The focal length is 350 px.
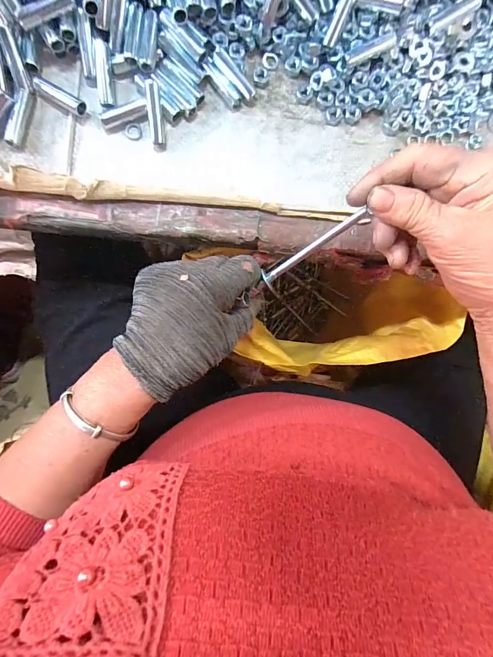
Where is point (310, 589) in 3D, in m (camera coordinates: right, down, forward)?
(0.029, 0.120, 0.162)

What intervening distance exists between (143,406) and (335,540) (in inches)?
6.12

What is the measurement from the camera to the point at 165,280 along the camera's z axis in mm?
252

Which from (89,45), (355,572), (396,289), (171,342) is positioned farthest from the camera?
(396,289)

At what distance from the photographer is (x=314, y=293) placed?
0.659 metres

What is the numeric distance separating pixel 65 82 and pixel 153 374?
0.250 m

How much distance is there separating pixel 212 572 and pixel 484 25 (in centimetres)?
44.2

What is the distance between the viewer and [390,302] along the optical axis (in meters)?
0.519

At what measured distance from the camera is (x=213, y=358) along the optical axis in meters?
0.264

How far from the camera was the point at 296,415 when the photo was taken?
11.41 inches

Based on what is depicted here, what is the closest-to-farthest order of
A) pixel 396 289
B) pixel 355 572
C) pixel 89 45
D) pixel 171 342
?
pixel 355 572, pixel 171 342, pixel 89 45, pixel 396 289

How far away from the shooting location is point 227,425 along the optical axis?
290 millimetres

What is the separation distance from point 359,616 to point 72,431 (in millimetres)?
207

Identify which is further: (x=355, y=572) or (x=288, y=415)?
(x=288, y=415)

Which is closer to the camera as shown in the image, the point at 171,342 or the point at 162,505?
the point at 162,505

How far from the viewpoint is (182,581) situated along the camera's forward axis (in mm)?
161

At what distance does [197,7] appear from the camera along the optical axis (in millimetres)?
275

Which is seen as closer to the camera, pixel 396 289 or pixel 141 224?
pixel 141 224

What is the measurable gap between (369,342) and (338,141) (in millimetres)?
203

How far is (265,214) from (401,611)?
0.894ft

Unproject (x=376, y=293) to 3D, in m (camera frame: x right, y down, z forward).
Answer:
(0.195, -0.053, 0.527)

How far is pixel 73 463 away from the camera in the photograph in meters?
0.255

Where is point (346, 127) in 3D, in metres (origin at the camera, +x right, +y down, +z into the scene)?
(0.087, -0.176, 0.307)
